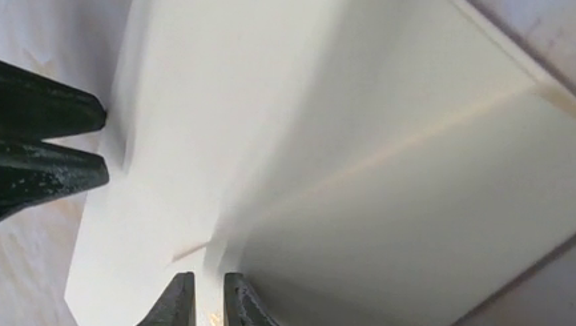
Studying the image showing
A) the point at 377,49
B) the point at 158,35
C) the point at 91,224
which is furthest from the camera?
the point at 91,224

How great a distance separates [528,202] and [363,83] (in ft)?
0.11

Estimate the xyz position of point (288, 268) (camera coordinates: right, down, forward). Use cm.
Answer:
(0.0, 2.4, 13.2)

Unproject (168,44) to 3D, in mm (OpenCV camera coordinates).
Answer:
(-31, -30, 146)

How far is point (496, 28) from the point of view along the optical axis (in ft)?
0.29

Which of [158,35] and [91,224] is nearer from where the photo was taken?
[158,35]

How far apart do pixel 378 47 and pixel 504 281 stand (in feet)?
0.14

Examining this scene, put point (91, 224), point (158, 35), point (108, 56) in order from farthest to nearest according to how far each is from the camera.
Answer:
1. point (91, 224)
2. point (108, 56)
3. point (158, 35)

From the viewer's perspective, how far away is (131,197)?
18.1 cm

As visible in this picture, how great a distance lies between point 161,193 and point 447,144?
0.09 meters

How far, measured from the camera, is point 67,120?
0.561ft

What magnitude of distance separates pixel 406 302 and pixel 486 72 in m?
0.05

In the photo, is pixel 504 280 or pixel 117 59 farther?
pixel 117 59

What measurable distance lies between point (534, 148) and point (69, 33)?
149 mm

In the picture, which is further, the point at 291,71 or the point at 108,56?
the point at 108,56

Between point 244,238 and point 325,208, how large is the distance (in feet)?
0.10

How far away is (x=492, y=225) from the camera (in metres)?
0.10

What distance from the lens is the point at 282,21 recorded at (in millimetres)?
116

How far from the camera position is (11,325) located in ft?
1.18

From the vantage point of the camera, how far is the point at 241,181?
0.14 m

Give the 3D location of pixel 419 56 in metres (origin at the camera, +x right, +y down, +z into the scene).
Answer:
(0.021, -0.017, 0.097)

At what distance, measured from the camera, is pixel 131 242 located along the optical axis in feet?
0.62

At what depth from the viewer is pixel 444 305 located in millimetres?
105
